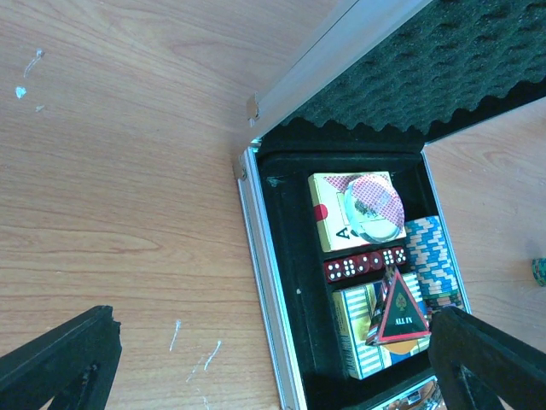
In this image, the depth of point (212, 347) is roughly 23.0 cm.
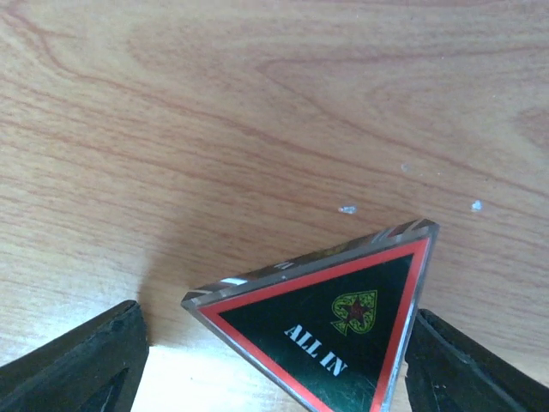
In this image, the depth of point (159, 21) is roughly 8.6 cm.
